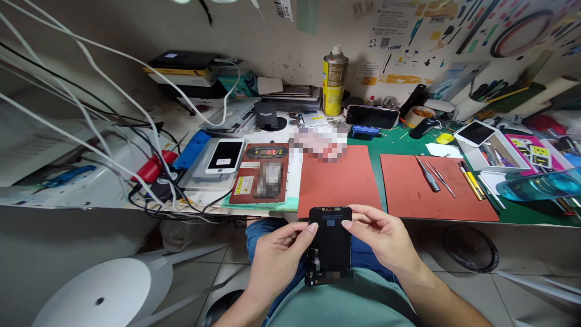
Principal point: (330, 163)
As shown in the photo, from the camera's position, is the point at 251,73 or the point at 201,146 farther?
the point at 251,73

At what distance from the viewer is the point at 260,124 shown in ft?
1.41

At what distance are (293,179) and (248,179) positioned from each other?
0.10m

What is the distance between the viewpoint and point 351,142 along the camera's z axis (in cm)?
44.0

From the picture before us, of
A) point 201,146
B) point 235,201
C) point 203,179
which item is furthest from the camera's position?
point 201,146

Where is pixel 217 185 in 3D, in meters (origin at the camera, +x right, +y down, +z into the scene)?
(-0.275, 0.070, 0.351)

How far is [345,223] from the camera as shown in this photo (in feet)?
0.77

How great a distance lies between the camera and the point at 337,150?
41.6 centimetres

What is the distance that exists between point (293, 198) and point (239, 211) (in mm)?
146

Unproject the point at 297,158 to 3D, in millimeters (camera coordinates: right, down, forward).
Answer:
(-98, -21, 418)

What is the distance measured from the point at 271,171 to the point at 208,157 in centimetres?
18.7

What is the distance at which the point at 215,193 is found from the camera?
34.3 centimetres

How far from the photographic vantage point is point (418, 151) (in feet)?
1.45

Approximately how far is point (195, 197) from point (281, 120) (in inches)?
14.45

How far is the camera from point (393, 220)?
220 millimetres

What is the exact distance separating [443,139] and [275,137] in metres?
0.52

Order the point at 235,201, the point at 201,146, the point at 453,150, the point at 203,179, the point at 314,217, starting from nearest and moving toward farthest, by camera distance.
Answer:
the point at 314,217 → the point at 235,201 → the point at 203,179 → the point at 201,146 → the point at 453,150

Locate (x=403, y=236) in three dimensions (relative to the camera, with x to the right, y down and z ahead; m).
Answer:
(0.103, 0.137, 0.207)

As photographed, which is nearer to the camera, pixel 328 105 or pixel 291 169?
pixel 291 169

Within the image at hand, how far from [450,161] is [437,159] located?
0.04m

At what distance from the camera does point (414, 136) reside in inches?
18.56

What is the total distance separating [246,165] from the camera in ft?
1.06

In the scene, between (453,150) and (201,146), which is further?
(453,150)
